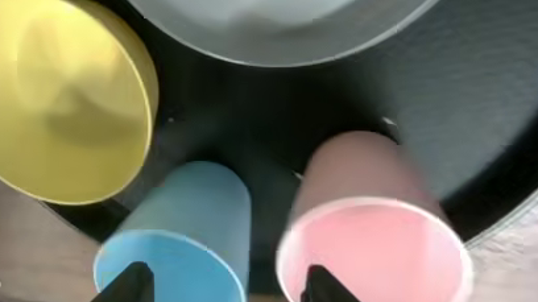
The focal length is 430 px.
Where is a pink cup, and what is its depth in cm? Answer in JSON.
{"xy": [373, 190], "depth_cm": 16.7}
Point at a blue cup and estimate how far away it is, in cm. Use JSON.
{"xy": [185, 234], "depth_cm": 19.2}
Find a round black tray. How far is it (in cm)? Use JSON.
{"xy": [489, 87], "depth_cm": 21.4}
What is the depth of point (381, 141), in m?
0.22
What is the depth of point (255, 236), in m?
0.29
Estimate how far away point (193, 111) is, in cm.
25.4
